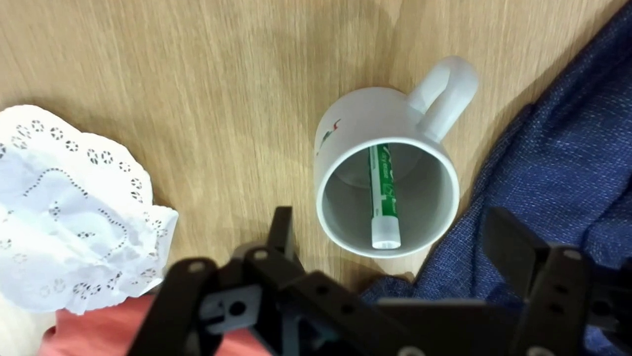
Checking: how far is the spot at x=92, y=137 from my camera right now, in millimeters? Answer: around 304 millimeters
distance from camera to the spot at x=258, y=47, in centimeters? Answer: around 27.2 centimeters
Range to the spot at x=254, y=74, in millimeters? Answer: around 282 millimeters
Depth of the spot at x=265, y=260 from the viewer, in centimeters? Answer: around 11.2 centimeters
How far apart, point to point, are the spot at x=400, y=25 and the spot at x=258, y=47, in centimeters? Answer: around 10.5 centimeters
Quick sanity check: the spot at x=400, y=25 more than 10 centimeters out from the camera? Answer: yes
